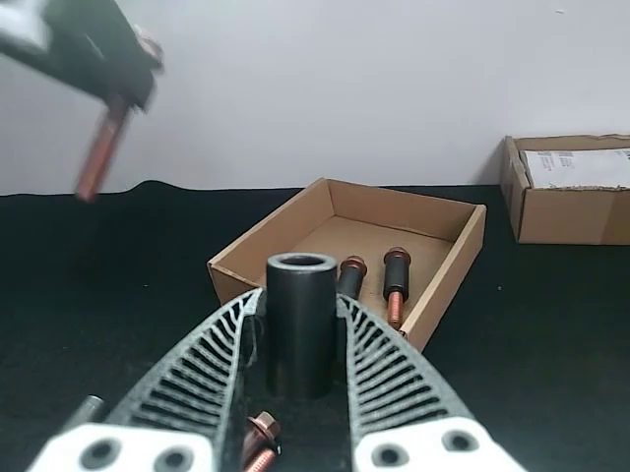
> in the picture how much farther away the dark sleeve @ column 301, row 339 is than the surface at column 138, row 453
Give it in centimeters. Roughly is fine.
approx. 5 cm
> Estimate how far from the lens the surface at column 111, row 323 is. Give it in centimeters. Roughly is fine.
approx. 36 cm
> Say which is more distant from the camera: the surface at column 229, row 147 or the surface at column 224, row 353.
the surface at column 229, row 147
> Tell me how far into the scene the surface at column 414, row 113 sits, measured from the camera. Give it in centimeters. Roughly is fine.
approx. 44 cm
